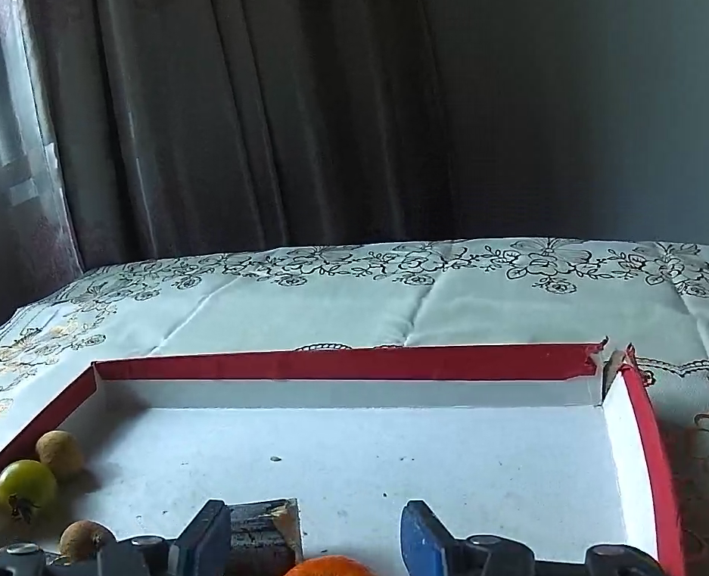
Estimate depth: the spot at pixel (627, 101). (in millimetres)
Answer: About 945 millimetres
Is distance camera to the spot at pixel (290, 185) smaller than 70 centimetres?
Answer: No
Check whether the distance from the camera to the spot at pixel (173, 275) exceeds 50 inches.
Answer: No
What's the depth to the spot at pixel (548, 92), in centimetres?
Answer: About 105.5 centimetres
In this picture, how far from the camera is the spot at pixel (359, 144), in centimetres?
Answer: About 115.3 centimetres
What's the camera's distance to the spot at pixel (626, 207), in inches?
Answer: About 40.1 inches
